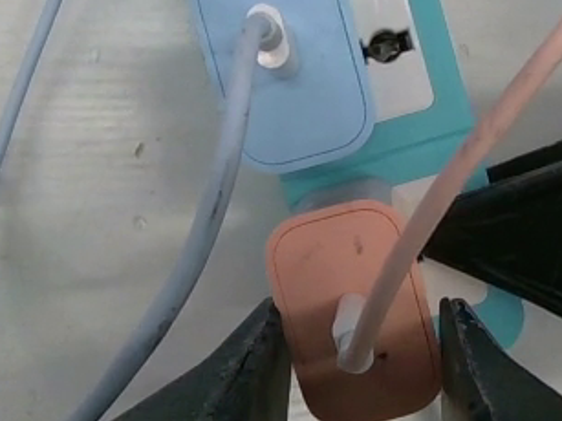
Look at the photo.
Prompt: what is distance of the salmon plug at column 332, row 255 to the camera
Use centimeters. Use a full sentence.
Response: The range from the camera to the salmon plug at column 332, row 255 is 13.0 centimetres.

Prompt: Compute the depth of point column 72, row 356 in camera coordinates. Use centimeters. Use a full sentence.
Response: From the lens, point column 72, row 356 is about 18.9 centimetres away.

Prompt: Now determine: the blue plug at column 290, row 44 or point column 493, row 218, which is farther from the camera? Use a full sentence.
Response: Comparing point column 493, row 218 and the blue plug at column 290, row 44, the more distant object is point column 493, row 218.

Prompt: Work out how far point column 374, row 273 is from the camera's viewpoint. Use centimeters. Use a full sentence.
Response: Point column 374, row 273 lies at roughly 13.1 centimetres from the camera.

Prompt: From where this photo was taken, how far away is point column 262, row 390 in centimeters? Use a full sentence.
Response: The depth of point column 262, row 390 is 11.7 centimetres.

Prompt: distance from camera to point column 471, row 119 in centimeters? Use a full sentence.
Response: In this image, the depth of point column 471, row 119 is roughly 16.4 centimetres.

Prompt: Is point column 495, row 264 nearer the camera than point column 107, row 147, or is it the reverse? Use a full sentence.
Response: Of point column 495, row 264 and point column 107, row 147, the one in front from the camera's view is point column 495, row 264.

